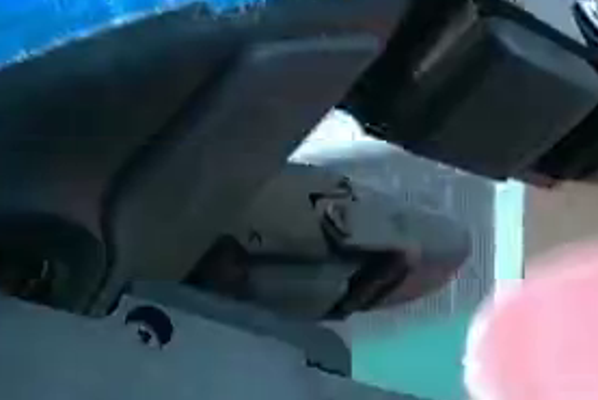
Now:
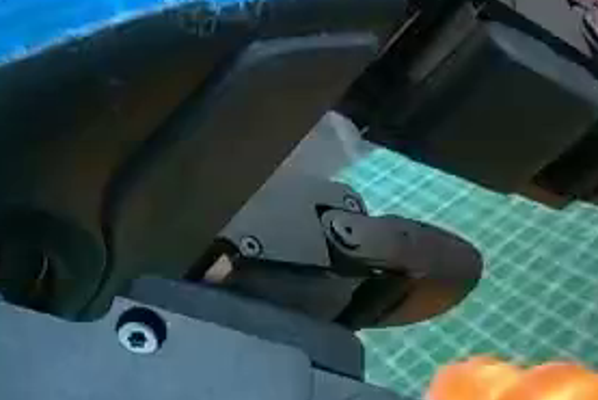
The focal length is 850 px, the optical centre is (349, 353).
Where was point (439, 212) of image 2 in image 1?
out of view
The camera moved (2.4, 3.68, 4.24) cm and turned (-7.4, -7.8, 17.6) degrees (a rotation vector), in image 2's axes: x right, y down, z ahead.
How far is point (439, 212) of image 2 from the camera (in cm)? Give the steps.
Same point in image 1: out of view, so can't triangulate
Estimated depth ≈ 34.6 cm
